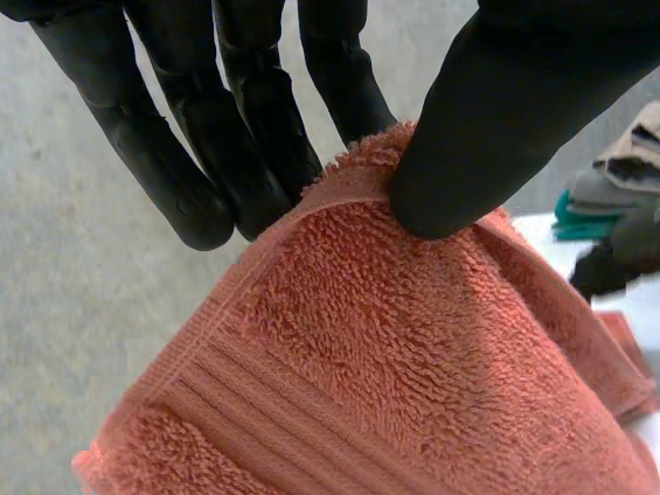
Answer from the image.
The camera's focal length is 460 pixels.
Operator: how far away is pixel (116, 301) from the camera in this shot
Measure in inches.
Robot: Looks like 25.5 inches.
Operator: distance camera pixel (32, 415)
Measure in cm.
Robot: 59.0 centimetres from the camera.
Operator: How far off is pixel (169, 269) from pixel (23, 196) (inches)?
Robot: I get 8.5 inches.
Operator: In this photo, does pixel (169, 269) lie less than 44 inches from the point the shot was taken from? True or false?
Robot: True.
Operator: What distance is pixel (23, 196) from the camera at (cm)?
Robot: 59.2 centimetres from the camera.
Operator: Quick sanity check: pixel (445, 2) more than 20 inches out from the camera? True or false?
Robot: True.
